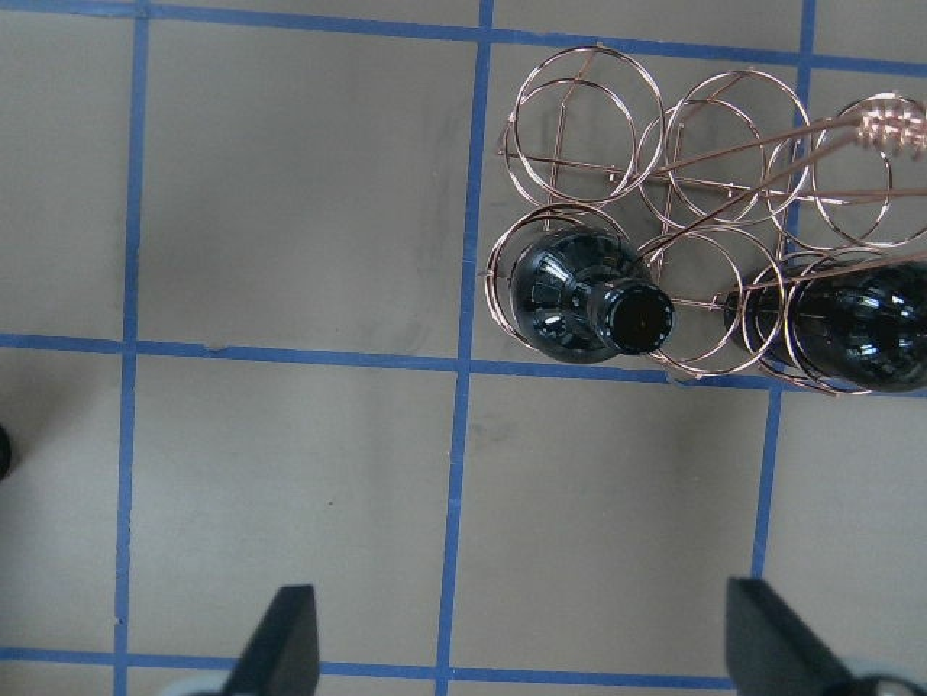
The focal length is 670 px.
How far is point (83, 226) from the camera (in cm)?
47.6
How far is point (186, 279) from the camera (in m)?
0.483
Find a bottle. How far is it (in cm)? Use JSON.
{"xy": [597, 308], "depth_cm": 25.6}
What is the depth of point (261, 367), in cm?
49.0
